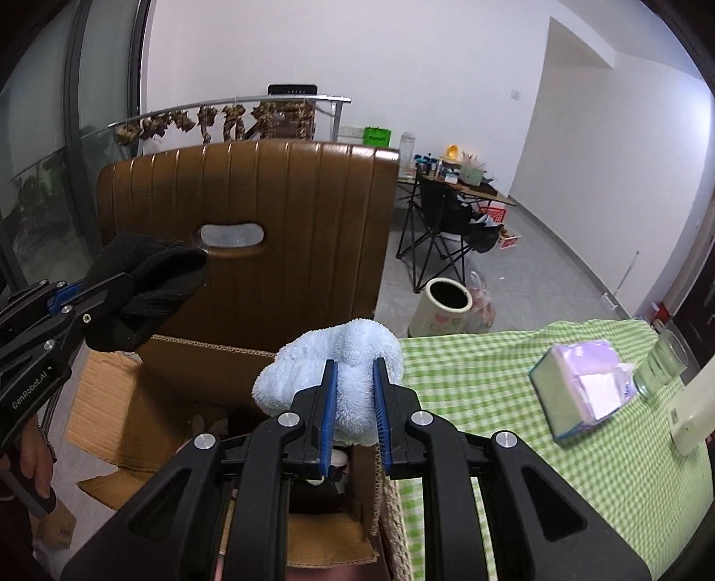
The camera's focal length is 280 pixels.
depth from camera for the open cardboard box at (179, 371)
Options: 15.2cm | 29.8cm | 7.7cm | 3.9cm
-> 29.8cm
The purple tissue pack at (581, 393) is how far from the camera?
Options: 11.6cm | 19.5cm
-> 19.5cm
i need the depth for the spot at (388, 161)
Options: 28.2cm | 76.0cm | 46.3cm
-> 28.2cm
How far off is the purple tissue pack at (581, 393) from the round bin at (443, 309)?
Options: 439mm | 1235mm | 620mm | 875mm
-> 875mm
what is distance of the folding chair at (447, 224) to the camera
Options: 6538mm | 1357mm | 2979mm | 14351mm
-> 1357mm
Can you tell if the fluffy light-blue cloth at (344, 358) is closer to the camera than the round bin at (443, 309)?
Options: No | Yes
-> Yes
